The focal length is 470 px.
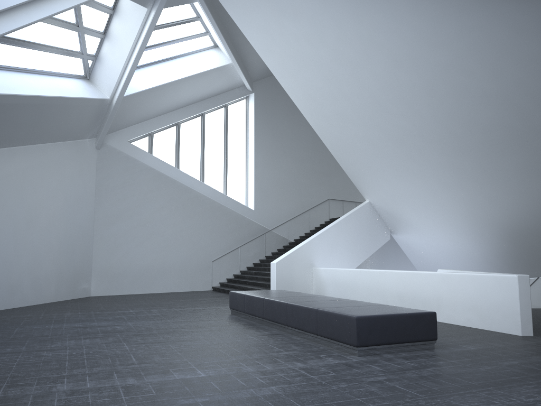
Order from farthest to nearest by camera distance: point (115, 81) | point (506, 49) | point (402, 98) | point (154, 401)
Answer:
point (115, 81)
point (402, 98)
point (506, 49)
point (154, 401)

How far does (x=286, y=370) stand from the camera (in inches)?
231

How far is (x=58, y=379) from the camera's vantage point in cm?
544

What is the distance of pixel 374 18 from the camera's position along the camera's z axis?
31.5 feet

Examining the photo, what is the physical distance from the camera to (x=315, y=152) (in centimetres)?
2561

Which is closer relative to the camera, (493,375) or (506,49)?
(493,375)

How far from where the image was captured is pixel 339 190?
26591 mm

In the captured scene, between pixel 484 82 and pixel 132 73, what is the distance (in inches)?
439

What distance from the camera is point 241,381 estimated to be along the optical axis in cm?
536

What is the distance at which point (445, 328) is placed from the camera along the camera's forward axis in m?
9.37

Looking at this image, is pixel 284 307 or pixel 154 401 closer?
pixel 154 401

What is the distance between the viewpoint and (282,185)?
23.9 metres

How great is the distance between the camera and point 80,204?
16.8 meters

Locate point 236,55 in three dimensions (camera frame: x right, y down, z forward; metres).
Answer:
(-1.41, -6.22, 19.73)

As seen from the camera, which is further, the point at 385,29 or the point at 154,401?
the point at 385,29

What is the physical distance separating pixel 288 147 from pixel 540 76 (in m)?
17.0

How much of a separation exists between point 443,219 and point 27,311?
499 inches

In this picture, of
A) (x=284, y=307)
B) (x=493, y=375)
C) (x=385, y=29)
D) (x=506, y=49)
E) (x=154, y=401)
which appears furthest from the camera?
(x=385, y=29)

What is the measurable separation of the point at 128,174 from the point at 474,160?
1301 cm

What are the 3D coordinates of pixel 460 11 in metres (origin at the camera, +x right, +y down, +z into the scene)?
(3.20, -3.22, 7.87)

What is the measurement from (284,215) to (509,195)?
1346 cm

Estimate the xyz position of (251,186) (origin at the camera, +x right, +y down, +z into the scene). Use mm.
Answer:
(-916, -787, 22890)

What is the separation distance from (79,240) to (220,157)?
799 centimetres
